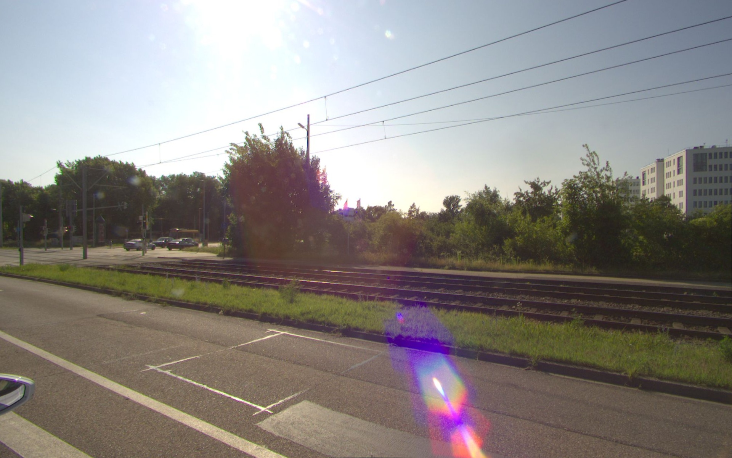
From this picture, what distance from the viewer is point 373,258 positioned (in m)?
24.9

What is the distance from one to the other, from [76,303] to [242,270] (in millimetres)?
10589

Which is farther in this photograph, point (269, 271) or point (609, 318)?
point (269, 271)

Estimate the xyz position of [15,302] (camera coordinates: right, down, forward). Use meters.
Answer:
(-7.99, 1.47, 8.54)

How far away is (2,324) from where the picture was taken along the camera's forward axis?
659cm

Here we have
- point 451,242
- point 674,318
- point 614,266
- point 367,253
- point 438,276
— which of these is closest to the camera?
point 674,318

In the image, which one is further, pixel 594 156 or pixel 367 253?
pixel 367 253

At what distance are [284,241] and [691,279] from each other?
26.2m

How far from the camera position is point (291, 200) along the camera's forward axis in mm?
31438

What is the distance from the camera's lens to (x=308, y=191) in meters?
30.7

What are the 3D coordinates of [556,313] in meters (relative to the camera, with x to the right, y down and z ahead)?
(4.41, 1.72, 8.69)

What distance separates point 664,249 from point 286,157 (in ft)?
79.8

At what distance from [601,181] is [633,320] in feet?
43.0

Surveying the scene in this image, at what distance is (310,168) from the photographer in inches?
1220

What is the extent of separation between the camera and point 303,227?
100 feet

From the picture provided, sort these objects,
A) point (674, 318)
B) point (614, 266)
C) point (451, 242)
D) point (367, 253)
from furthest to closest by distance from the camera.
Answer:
1. point (367, 253)
2. point (451, 242)
3. point (614, 266)
4. point (674, 318)

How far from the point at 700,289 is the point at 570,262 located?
7.24 meters

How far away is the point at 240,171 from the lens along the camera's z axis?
33355mm

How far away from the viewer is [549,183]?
3714 cm

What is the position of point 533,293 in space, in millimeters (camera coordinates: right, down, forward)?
(4930, 1628, 11070)

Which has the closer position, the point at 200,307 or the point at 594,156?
the point at 200,307

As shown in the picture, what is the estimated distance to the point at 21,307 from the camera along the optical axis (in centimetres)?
808

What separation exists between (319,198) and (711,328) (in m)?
25.2
